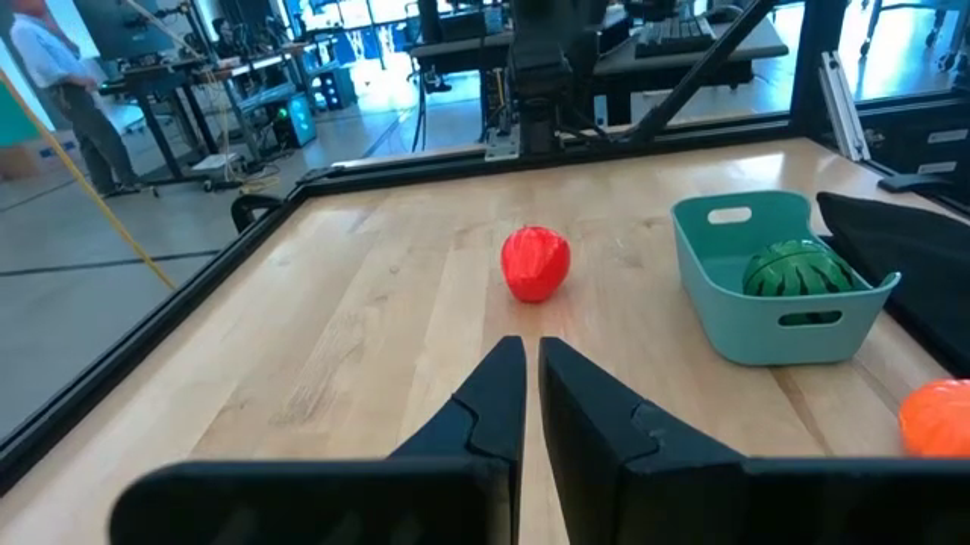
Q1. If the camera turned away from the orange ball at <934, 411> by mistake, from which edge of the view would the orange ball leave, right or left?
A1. right

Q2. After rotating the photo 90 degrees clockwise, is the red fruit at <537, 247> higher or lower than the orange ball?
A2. higher

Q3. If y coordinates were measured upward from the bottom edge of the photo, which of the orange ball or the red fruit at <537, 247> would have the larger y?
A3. the red fruit

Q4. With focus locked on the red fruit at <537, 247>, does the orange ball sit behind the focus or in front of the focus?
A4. in front of the focus

